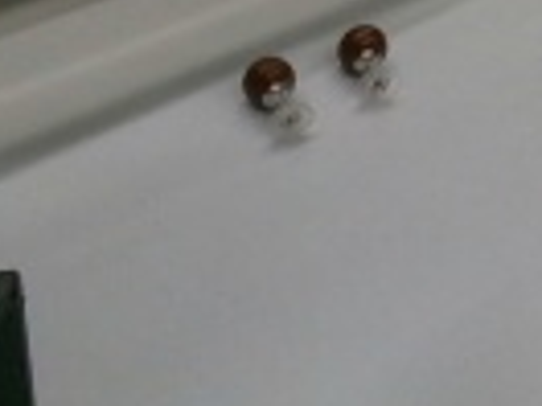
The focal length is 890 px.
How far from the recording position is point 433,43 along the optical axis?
0.215 metres

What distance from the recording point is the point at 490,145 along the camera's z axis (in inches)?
7.59

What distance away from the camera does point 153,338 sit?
15.7 cm

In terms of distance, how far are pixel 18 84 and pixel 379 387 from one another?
0.342 feet

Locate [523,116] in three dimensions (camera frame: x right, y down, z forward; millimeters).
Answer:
(57, -19, 199)

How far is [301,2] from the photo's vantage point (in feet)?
0.731

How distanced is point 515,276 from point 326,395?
0.046 metres

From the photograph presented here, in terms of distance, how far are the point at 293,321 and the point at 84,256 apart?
0.135ft

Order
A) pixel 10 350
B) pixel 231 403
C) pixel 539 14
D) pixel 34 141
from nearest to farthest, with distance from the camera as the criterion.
pixel 10 350, pixel 231 403, pixel 34 141, pixel 539 14

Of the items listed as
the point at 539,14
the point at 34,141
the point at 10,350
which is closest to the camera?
the point at 10,350

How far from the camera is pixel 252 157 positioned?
18.7 cm

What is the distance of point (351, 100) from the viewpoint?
0.200 meters

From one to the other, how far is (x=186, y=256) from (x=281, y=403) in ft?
0.117

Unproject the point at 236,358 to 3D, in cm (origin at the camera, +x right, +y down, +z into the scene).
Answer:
(-0.6, 2.7, 15.5)

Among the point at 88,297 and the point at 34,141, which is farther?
the point at 34,141

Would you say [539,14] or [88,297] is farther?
[539,14]

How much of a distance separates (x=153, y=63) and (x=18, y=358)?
0.410 ft

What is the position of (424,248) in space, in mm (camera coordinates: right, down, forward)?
(30, 9, 173)

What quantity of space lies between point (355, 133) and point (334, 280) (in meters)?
0.040

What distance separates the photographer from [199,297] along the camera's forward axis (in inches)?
6.41

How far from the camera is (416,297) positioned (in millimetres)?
165

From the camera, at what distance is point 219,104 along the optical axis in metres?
0.197

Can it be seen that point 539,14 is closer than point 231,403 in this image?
No
